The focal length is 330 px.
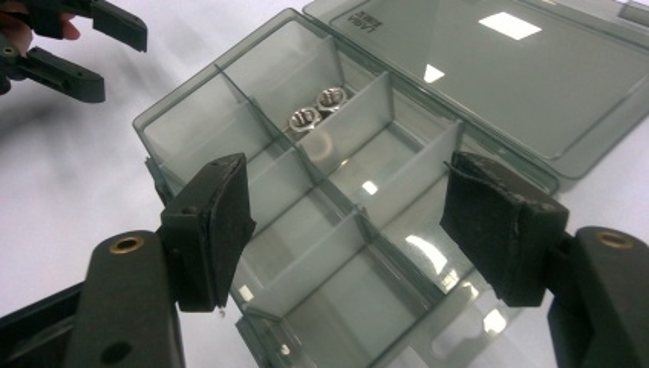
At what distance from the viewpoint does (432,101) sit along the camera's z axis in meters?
0.169

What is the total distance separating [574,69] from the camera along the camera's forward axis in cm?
19.6

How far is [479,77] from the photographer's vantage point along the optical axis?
0.210 meters

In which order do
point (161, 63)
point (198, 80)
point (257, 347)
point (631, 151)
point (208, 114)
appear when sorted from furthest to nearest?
point (161, 63) → point (208, 114) → point (198, 80) → point (631, 151) → point (257, 347)

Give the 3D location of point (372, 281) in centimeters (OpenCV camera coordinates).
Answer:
(2.5, 5.0, 16.9)

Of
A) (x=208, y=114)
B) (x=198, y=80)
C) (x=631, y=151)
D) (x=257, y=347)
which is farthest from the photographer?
(x=208, y=114)

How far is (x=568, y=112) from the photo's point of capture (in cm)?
18.5

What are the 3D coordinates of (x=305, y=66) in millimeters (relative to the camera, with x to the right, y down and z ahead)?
(-11, -71, 203)

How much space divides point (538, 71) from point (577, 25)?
45mm

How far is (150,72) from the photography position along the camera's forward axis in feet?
0.990

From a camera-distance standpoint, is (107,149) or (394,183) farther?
(107,149)

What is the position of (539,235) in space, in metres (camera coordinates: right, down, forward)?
(0.046, 0.011, 0.071)

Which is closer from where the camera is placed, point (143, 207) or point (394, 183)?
point (394, 183)

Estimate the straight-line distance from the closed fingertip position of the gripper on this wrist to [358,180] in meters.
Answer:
0.086

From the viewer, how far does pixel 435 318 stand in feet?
0.394

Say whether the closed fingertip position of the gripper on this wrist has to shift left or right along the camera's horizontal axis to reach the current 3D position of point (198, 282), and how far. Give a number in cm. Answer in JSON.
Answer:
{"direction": "left", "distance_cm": 3.7}

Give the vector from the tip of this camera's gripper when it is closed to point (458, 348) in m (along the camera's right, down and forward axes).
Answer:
(0.039, 0.052, 0.006)

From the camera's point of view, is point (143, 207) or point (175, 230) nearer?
point (175, 230)

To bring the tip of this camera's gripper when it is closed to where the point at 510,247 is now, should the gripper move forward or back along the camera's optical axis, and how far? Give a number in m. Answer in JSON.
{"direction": "back", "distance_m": 0.037}

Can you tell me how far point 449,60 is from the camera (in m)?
0.222

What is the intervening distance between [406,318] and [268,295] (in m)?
0.067

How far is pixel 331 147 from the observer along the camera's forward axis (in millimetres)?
188

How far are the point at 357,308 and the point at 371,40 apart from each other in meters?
0.183

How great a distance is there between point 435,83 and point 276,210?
131mm

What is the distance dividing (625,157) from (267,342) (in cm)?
19.4

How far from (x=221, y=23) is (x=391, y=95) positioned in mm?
206

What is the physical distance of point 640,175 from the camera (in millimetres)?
161
